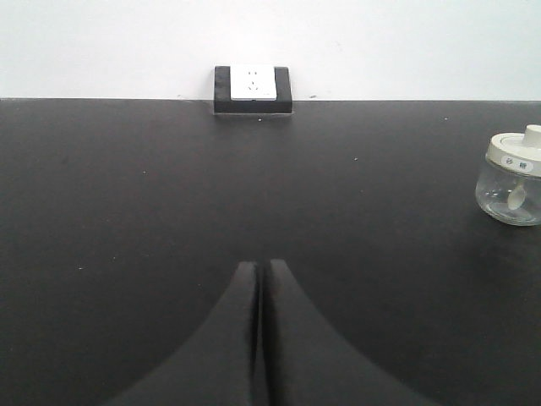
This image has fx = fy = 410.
In gripper-forward terms, how far away is the jar from the tips (cm)? No need to be exact.
Approximately 29 cm.
How should I move, left or right, to get my gripper in line with the jar?
It's right for the jar.
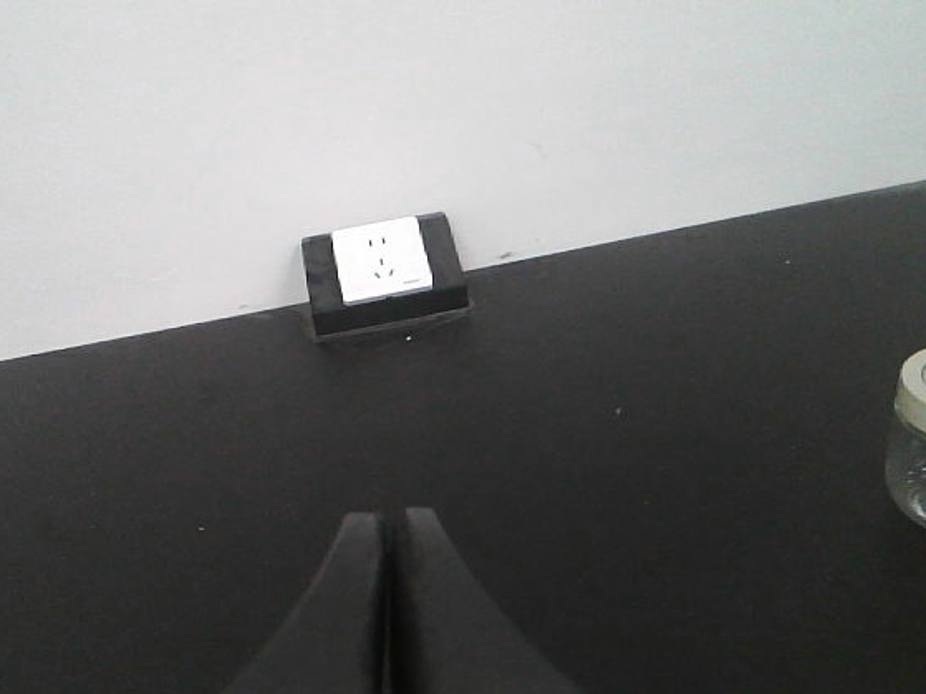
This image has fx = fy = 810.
In gripper-forward terms, how far away is the jar from the tips (cm)? No need to be exact.
Approximately 25 cm.
How should I move, left or right, to get my gripper in line with the jar?
It's right for the jar.
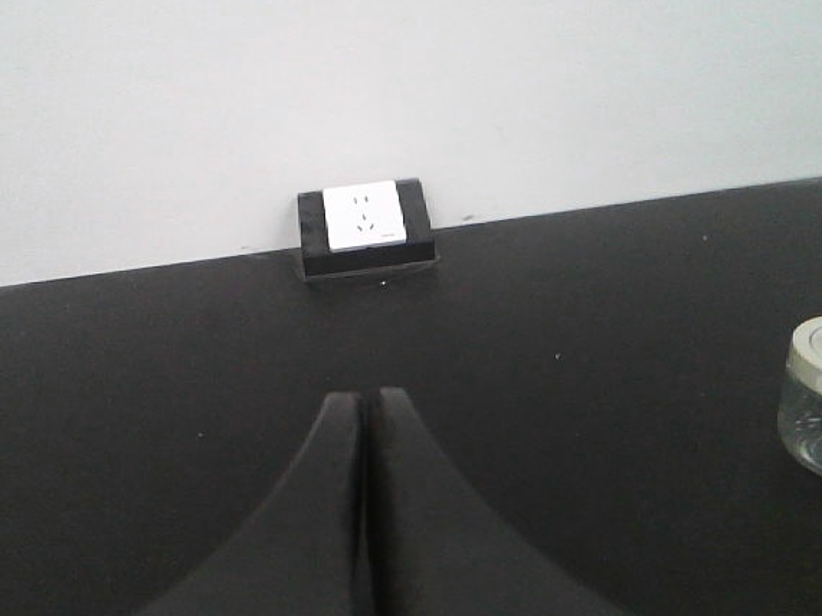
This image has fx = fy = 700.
In gripper-forward terms, how far away is the jar from the tips (cm)? No need to be exact.
Approximately 25 cm.
How should I move, left or right, to get my gripper in line with the jar?
It's right for the jar.
